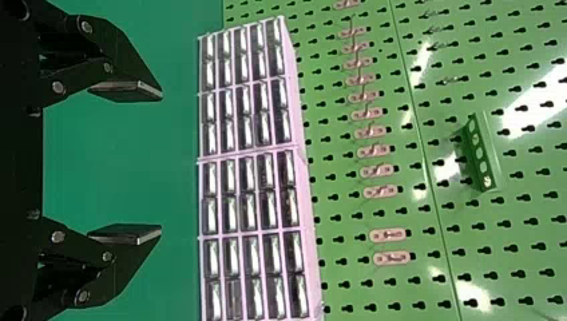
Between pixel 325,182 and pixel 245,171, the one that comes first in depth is pixel 245,171.
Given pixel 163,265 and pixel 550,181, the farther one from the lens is pixel 550,181.
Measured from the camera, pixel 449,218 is 63 cm away.
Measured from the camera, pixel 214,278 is 56 cm away.
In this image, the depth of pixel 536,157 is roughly 62 cm.
